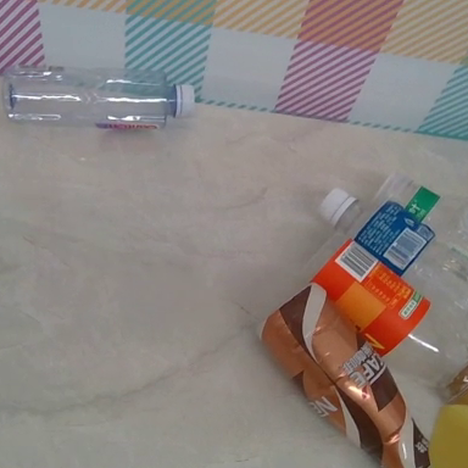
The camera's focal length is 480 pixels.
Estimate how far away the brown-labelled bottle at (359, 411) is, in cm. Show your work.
True size: about 4.9 cm
Endpoints: (337, 429), (395, 383)
Size in the image = sqrt((395 - 337)^2 + (429 - 383)^2) = 74 px
Depth = focal length * true size / size in the image = 480 * 4.9 / 74 = 31.8 cm
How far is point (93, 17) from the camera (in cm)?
47.9
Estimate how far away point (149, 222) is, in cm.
42.8
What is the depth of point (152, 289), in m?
0.389
